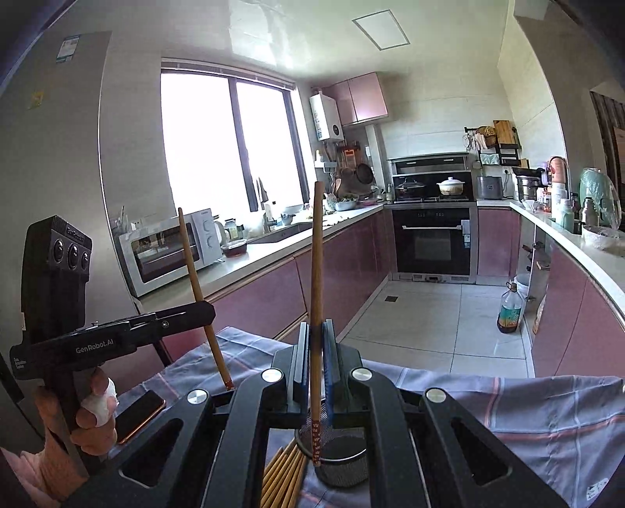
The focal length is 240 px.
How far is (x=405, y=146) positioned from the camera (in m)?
2.277

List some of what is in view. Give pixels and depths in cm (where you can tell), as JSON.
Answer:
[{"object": "phone", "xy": [138, 414], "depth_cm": 31.3}, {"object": "holder", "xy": [343, 465], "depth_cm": 17.7}, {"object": "cloth", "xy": [508, 410]}]

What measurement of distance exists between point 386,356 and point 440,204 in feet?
4.565

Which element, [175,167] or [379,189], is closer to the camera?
[175,167]

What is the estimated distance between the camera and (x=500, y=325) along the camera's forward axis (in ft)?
4.091

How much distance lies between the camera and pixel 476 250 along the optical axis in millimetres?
1796

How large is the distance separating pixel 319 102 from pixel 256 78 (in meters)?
0.736

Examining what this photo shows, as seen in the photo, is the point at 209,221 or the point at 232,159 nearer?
the point at 209,221

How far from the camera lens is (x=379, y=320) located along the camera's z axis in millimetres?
1787

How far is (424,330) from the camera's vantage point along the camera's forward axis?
60.14 inches

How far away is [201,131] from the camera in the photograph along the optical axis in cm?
134.1

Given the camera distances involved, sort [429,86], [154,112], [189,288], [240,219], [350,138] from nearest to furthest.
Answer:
[189,288]
[154,112]
[240,219]
[429,86]
[350,138]

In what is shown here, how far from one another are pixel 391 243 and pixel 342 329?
1.096 m

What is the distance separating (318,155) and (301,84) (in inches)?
34.24

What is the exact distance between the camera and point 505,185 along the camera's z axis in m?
1.638

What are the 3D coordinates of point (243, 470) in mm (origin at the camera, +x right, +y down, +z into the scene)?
(-15, 42, 36)

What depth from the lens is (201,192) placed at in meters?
1.416

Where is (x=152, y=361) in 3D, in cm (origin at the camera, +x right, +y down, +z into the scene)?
(-45.2, 25.3, 52.5)
